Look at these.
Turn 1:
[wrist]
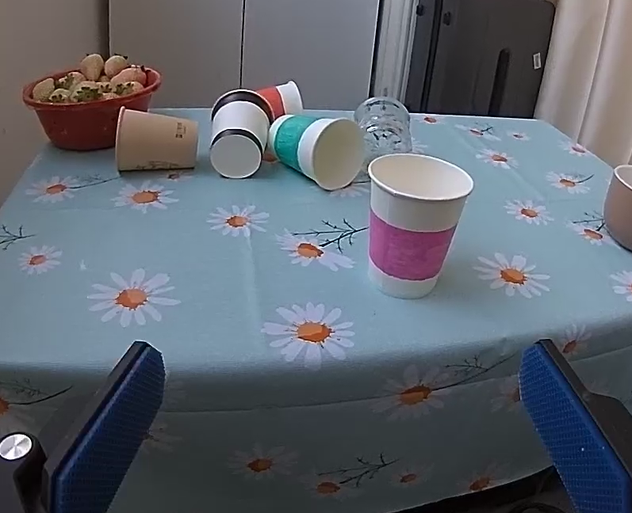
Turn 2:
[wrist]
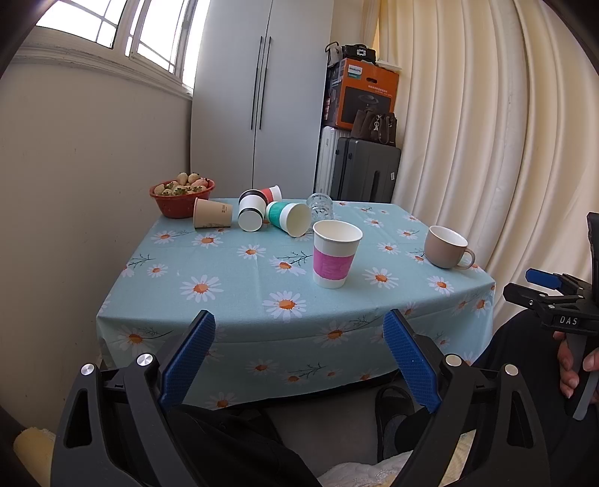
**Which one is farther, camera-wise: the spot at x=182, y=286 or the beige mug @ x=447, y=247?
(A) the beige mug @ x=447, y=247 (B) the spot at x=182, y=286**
A

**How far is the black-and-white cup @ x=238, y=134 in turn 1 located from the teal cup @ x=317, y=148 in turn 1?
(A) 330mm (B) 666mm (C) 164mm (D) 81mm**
D

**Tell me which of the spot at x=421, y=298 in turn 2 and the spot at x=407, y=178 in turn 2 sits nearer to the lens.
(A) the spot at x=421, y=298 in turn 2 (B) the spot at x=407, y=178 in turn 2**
A

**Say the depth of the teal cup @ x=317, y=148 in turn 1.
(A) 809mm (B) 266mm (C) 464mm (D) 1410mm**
C

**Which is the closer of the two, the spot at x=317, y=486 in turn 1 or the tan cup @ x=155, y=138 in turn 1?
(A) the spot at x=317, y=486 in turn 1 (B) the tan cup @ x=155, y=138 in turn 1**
A

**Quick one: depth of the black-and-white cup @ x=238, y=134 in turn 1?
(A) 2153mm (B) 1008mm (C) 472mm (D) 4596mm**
C

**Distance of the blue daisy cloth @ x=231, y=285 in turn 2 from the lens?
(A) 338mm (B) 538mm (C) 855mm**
A

